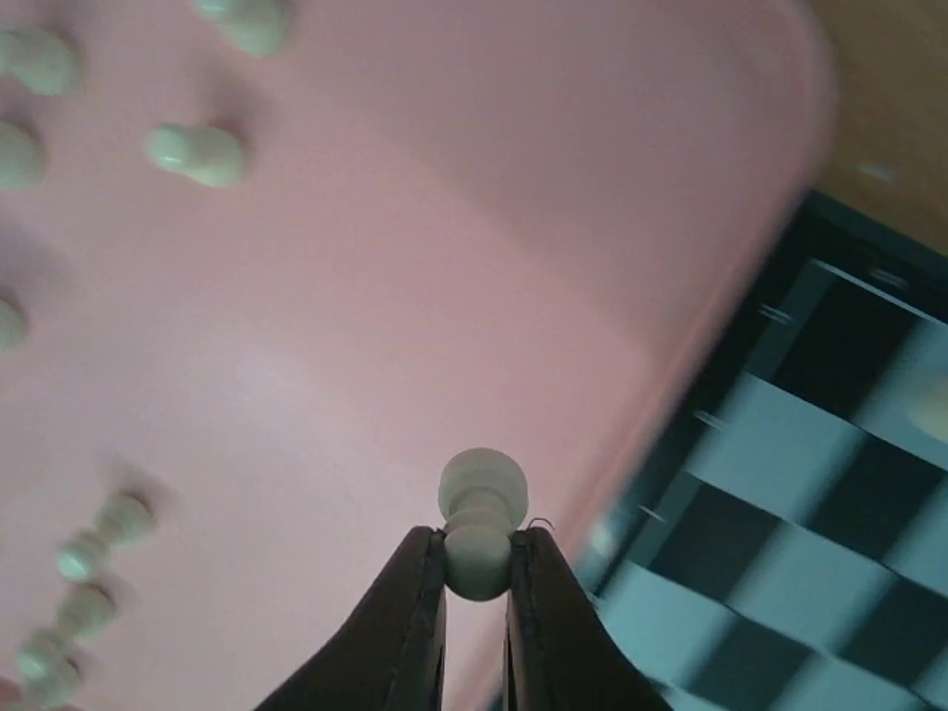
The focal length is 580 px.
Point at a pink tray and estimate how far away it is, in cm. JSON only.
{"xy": [505, 214], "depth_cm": 15.9}
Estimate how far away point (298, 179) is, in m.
0.160
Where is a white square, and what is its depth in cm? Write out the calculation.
Pixel: (778, 448)
Opposite edges: (723, 425), (832, 479)
Span in pixels = sqrt((832 - 723)^2 + (479 - 425)^2) = 122 px
Real span: about 3.4 cm
Distance = focal length * real span / span in pixels = 580 * 3.4 / 122 = 16.2 cm
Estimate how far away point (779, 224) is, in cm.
14.3
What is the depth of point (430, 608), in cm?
6.6
